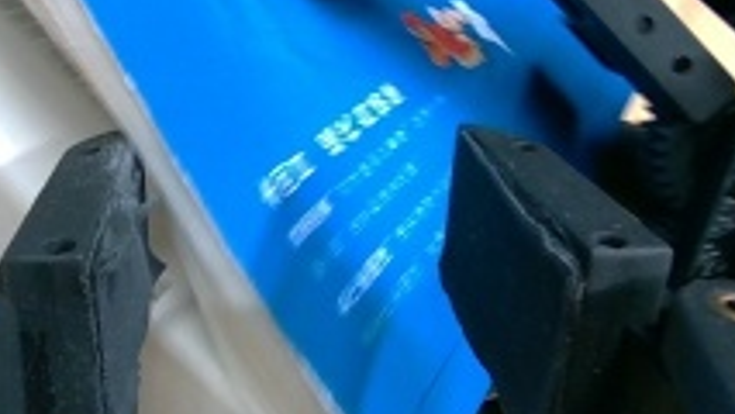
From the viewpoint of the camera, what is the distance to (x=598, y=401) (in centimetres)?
8.3

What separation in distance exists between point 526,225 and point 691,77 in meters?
0.077

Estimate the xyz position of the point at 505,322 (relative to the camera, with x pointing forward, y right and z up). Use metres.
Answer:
(0.093, 0.016, -0.014)

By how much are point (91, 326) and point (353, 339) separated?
2.90 inches

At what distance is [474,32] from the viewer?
0.212m

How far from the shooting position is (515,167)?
9.5cm

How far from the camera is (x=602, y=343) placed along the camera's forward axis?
0.263 ft

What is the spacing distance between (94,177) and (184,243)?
4.0 cm

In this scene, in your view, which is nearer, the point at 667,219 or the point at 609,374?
the point at 609,374

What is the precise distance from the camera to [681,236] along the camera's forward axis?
154mm

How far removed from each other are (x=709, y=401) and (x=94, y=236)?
60 mm

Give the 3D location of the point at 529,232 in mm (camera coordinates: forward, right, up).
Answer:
(86, 17, -3)

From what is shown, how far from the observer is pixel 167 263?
0.425 ft

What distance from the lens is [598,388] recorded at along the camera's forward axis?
0.082 m

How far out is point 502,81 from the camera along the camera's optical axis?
209 millimetres

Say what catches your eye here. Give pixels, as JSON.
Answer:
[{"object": "book", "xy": [329, 108]}]

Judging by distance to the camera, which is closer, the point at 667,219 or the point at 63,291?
the point at 63,291

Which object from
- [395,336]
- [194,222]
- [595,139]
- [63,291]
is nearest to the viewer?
[63,291]
